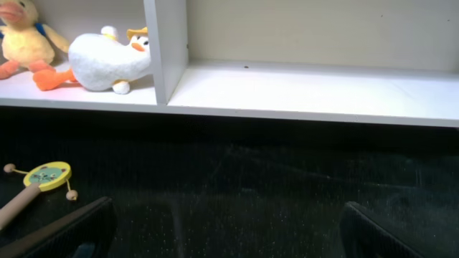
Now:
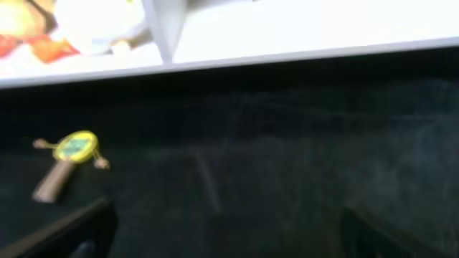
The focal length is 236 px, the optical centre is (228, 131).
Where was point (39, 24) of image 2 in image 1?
[47, 56]
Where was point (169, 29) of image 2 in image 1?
[169, 77]
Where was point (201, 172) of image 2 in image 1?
[175, 216]
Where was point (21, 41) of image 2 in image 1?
[26, 68]
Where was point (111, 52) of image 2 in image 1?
[111, 90]
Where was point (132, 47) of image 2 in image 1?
[132, 88]
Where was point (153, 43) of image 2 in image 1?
[153, 88]
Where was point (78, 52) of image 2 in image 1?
[79, 85]
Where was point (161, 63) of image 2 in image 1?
[157, 104]
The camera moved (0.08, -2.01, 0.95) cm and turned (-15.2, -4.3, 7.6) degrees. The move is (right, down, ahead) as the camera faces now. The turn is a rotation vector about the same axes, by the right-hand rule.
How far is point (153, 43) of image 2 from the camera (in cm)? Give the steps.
In image 1: (153, 88)
Lens distortion: small
With the camera's turn undone = (153, 88) rotated by (15.2, 4.3, -7.6) degrees = (157, 31)
Parallax in y = 31 - 43 = -12 px
Pixels from centre = 31 - 131 = -100 px
Depth = (focal length * move down - pixels from centre * move ahead) / parallax = (236 * (-2.01) - (-100) * 0.95) / (-12) = (-474.36 - (-95)) / (-12) = -379.36 / (-12) = 31.6 cm
